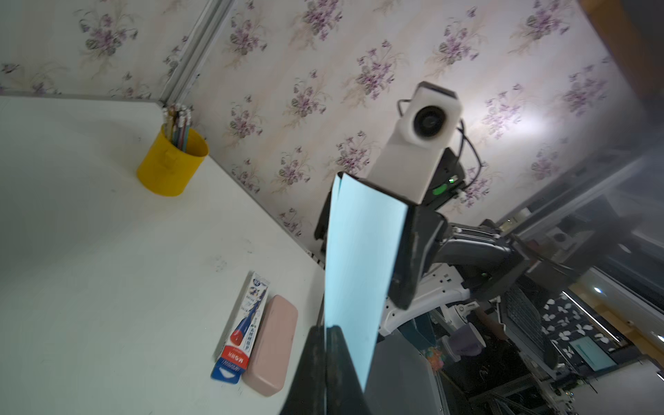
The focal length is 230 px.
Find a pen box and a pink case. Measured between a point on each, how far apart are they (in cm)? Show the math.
Pen box: pixel (231, 363), depth ≈ 37.8 cm
Pink case: pixel (264, 376), depth ≈ 38.7 cm
Difference across the image ≈ 5.6 cm
Depth difference = 38.7 - 37.8 = 0.9 cm
Total distance = √(difference across the image² + depth difference²) = √(5.6² + 0.9²) = 5.7 cm
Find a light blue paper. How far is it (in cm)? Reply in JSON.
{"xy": [367, 215], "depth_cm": 10.3}
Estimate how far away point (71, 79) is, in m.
0.50
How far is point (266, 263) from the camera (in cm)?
60.1
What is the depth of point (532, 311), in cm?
79.6
